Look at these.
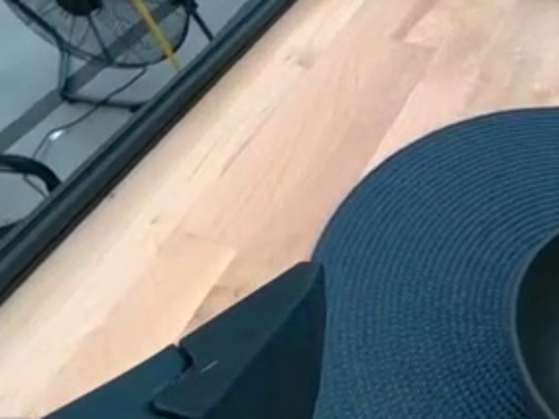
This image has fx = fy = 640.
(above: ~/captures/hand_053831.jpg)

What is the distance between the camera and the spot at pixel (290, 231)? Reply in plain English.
Close to 43.6 cm.

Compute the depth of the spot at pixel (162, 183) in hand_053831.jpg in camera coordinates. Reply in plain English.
I'd say 48.2 cm.

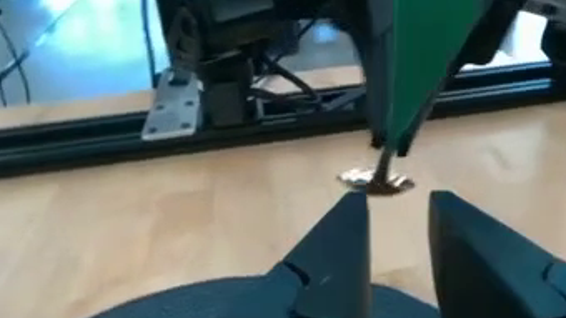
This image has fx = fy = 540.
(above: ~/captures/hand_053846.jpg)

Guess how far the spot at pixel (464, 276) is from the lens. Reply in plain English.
That's 8.0 cm.

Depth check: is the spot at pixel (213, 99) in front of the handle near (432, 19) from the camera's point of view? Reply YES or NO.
NO

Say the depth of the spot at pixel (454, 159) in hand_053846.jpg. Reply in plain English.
I'd say 47.1 cm.

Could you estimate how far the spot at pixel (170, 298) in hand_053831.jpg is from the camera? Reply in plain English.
I'd estimate 41.4 cm.

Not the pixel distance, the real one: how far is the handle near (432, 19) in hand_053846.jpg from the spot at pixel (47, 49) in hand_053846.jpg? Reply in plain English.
The distance is about 401.3 cm.

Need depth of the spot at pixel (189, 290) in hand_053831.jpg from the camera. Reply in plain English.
I'd estimate 41.6 cm.

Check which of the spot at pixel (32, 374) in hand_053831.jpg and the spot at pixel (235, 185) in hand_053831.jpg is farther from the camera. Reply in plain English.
The spot at pixel (235, 185) in hand_053831.jpg.

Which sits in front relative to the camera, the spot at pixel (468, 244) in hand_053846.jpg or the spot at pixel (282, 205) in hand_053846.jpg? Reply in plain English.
The spot at pixel (468, 244) in hand_053846.jpg, it seems.

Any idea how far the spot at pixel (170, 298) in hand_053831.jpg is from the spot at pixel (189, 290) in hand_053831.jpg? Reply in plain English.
I'd say 1.2 cm.

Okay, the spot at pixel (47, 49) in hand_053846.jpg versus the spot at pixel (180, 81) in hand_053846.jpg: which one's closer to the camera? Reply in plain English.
That's the spot at pixel (180, 81) in hand_053846.jpg.

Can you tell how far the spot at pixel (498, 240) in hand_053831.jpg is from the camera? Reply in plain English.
39.9 cm.

